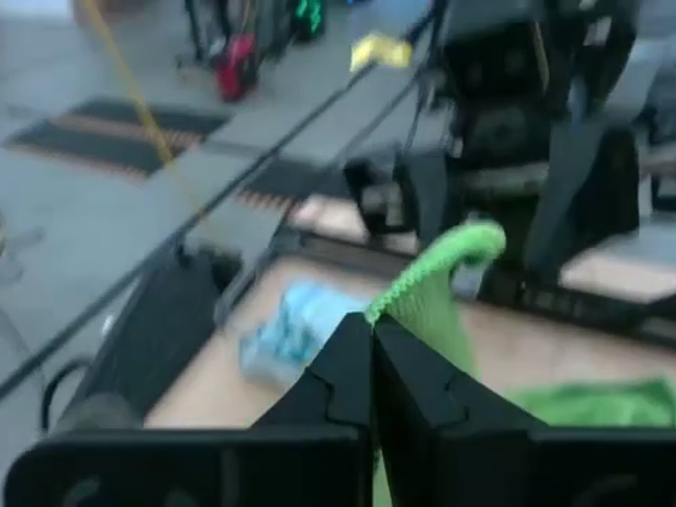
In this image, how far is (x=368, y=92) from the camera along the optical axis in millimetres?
3741

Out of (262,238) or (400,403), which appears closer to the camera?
(400,403)

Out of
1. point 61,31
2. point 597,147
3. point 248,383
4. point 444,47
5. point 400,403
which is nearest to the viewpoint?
point 400,403

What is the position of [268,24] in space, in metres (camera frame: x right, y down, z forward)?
(-0.662, -2.163, 4.294)

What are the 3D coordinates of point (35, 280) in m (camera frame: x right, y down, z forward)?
(-1.398, 0.127, 2.058)

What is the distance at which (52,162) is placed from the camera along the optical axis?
117.32 inches

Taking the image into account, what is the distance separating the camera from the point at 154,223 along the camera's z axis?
240.5 centimetres

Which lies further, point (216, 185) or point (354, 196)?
point (216, 185)

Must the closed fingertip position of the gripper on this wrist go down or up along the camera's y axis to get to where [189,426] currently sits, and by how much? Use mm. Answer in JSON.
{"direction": "down", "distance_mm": 185}

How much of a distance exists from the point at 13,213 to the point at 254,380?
2621 mm

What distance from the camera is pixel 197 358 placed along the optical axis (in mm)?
615

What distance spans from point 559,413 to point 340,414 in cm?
52.8

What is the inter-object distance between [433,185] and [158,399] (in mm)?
484

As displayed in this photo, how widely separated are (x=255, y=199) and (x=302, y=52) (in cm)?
276.7

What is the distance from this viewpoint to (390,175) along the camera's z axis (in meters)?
0.257

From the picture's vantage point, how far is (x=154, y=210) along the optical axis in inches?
98.55

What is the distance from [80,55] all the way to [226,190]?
341.0cm

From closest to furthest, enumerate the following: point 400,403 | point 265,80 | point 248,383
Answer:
point 400,403 → point 248,383 → point 265,80

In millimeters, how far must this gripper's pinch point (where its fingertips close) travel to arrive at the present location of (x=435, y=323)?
24

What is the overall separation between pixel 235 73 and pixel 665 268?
3.538m

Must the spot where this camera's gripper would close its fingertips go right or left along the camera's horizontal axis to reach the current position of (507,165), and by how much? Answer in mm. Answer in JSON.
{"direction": "right", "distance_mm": 78}

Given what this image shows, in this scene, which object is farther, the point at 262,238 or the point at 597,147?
the point at 262,238

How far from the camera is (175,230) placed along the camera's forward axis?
2.339 meters

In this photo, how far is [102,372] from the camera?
3.086 ft

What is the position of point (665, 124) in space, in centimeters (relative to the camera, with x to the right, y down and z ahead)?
(13.9, -5.5, 19.5)

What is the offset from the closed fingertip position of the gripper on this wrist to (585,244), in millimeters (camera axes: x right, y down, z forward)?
(99, -24, 88)

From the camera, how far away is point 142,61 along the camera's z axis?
4662mm
